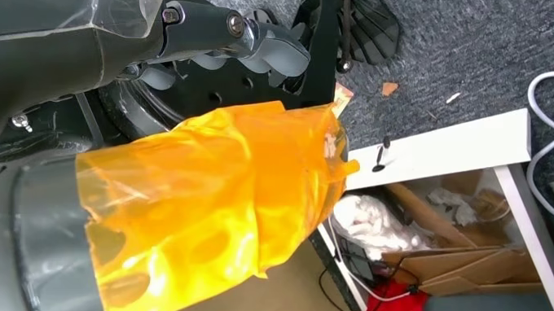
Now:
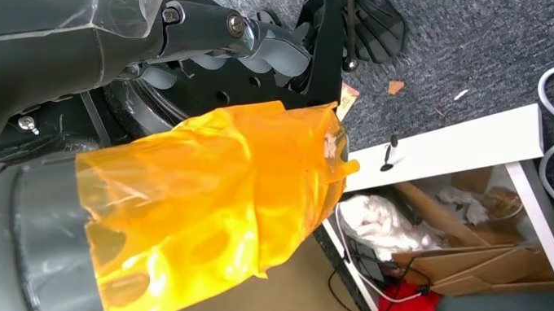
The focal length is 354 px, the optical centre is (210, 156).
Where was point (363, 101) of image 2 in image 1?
[357, 102]
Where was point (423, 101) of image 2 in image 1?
[416, 103]
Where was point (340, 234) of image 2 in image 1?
[332, 233]
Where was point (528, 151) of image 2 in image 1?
[516, 154]
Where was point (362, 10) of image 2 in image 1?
[358, 12]
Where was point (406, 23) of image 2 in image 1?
[401, 25]
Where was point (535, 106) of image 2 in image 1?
[525, 110]
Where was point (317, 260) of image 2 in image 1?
[308, 259]
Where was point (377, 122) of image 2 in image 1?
[370, 123]
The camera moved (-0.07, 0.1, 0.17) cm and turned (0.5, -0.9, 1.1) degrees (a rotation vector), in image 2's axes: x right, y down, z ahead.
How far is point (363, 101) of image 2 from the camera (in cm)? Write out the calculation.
Match in image 1: (357, 102)
Lens distortion: small
Corrected for the turn = (357, 102) rotated by (-0.5, 0.9, -1.1) degrees = (362, 102)
Shift in x = 362 - 363 = -1 px, too small to triangulate
Depth by eye ≈ 68.5 cm
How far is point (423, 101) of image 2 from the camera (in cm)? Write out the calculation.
Match in image 1: (416, 103)
Lens distortion: small
Corrected for the turn = (416, 103) rotated by (-0.5, 0.9, -1.1) degrees = (422, 102)
Shift in x = 422 - 423 = -1 px, too small to triangulate
Depth by eye ≈ 61.9 cm
